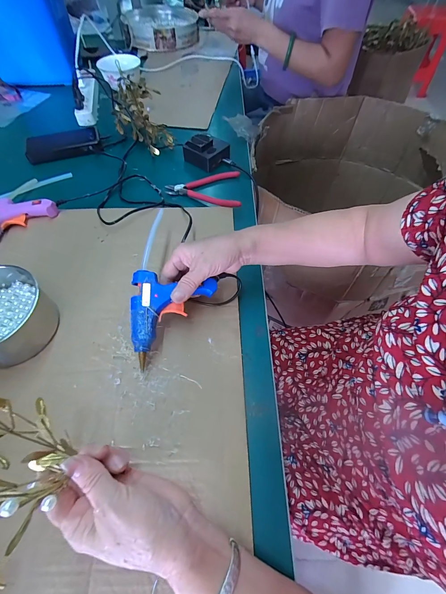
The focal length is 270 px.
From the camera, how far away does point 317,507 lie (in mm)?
381

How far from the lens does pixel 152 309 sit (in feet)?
1.086

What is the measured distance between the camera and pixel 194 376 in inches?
13.25

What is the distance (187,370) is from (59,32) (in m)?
1.068

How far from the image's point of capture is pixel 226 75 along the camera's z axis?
2.981 feet

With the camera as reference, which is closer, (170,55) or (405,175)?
(405,175)

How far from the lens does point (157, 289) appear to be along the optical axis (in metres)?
0.339

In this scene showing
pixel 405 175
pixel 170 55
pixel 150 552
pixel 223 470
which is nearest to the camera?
pixel 150 552

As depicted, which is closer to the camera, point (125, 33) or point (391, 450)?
point (391, 450)

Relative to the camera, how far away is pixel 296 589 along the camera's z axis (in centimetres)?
22.3

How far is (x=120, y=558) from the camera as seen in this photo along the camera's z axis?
7.69 inches

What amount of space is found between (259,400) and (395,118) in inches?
39.70

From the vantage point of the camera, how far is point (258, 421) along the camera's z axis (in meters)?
0.319

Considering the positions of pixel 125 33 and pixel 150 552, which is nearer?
pixel 150 552

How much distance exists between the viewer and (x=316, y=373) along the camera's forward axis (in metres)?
0.454

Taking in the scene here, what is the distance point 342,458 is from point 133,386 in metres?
0.314

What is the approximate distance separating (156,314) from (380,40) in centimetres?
197.4

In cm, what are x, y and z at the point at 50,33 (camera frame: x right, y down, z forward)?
(-49.7, -76.0, 76.9)

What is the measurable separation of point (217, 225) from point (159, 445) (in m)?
0.358

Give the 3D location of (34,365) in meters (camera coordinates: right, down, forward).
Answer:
(-0.249, 0.091, 0.352)

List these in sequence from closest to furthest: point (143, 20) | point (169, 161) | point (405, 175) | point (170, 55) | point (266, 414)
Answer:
point (266, 414)
point (169, 161)
point (405, 175)
point (170, 55)
point (143, 20)

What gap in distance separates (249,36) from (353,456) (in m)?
1.146

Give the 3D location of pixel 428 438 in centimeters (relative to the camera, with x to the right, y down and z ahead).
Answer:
(16.8, 11.6, 21.9)
